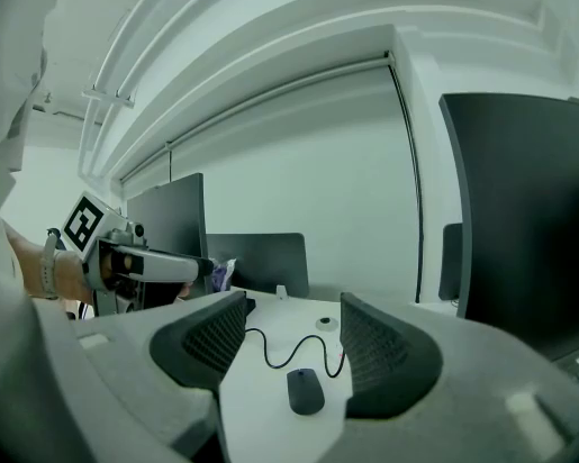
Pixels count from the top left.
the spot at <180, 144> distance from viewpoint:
116 cm.
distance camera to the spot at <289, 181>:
82 cm.
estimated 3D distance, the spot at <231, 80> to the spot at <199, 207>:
79 cm.
